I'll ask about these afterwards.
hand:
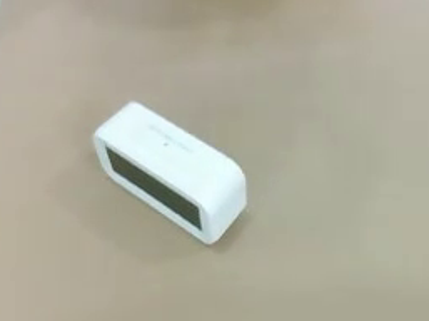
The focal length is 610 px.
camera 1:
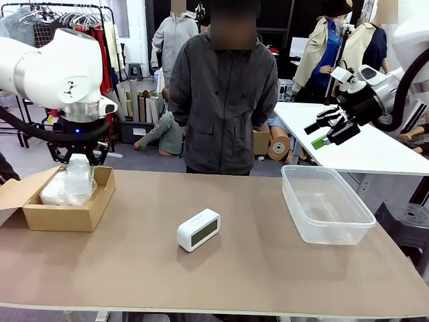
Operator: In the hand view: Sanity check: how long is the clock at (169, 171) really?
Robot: 6 inches.
